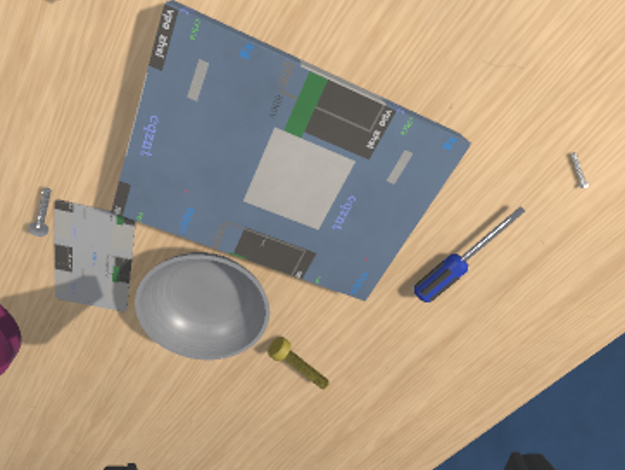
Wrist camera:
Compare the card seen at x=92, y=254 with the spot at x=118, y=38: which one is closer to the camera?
The spot at x=118, y=38.

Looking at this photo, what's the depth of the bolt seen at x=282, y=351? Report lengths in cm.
34.0 cm.

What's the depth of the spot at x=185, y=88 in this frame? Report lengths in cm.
23.6 cm.

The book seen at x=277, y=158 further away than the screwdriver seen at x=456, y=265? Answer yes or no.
No.

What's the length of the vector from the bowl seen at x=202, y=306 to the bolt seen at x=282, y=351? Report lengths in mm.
71 mm.

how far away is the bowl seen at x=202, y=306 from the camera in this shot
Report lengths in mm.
330 mm.

